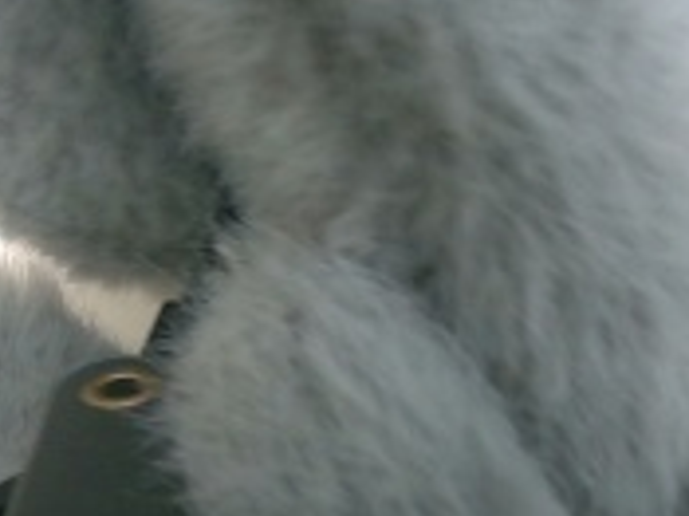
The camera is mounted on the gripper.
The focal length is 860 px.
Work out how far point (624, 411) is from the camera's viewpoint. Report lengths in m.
I'd say 0.067 metres.
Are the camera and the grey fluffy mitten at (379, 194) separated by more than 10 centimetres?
No
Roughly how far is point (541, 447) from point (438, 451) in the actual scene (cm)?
About 1.0 centimetres apart.
